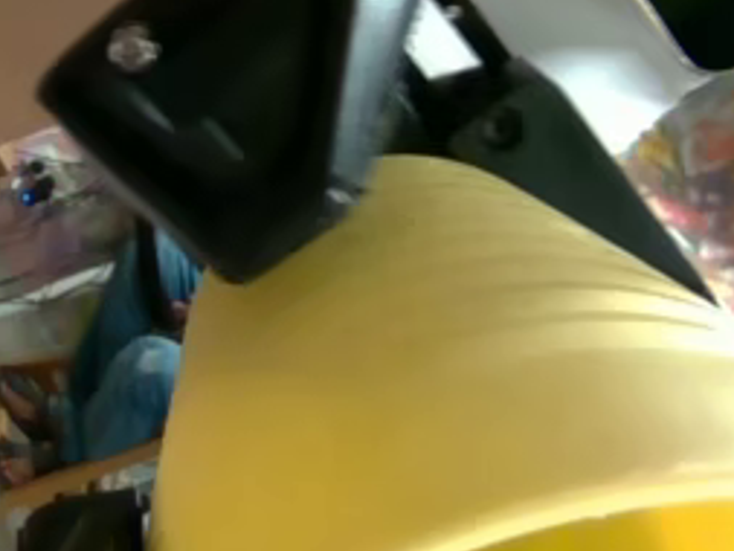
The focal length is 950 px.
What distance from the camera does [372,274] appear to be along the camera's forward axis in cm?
9.5

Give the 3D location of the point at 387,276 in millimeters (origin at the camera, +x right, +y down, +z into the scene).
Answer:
(1, 0, 93)

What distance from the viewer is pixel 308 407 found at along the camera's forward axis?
0.075 meters

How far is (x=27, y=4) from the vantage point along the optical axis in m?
0.772

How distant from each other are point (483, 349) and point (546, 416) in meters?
0.010

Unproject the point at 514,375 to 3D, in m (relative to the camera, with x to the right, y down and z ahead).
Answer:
(0.010, 0.007, 0.069)

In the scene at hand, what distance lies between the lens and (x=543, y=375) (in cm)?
6.9

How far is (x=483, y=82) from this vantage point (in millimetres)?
176

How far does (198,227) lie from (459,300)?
0.029m

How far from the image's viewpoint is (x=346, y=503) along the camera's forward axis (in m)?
0.064

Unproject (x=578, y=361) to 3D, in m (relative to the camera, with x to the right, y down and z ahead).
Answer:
(0.014, 0.006, 0.071)

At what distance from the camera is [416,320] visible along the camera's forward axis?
0.269 ft

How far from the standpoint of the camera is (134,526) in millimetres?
92

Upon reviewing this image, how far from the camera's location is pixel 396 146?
167 mm
